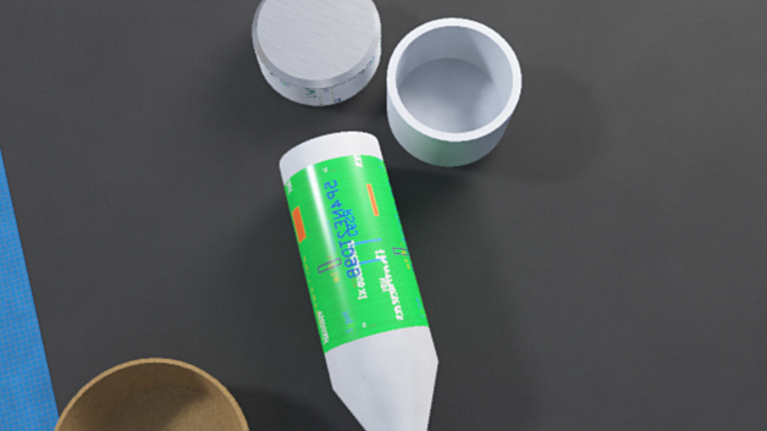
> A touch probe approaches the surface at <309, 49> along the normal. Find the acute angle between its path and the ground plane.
Around 90°.
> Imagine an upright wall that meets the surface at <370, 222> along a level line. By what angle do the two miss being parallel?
Around 67°.
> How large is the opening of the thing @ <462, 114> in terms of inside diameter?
Around 0.074 meters.
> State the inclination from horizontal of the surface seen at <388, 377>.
Around 25°.
